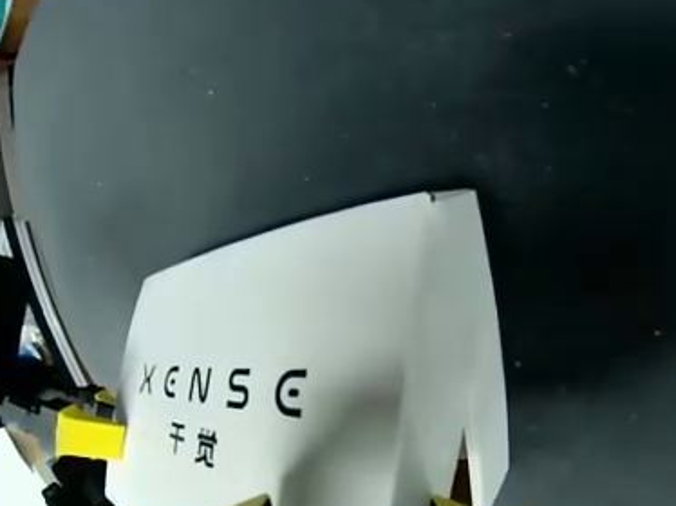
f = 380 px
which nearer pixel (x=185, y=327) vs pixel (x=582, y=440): pixel (x=582, y=440)
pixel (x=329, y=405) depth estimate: 11.6 centimeters
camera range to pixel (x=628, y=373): 11.6 centimeters
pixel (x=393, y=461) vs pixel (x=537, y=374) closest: pixel (x=393, y=461)
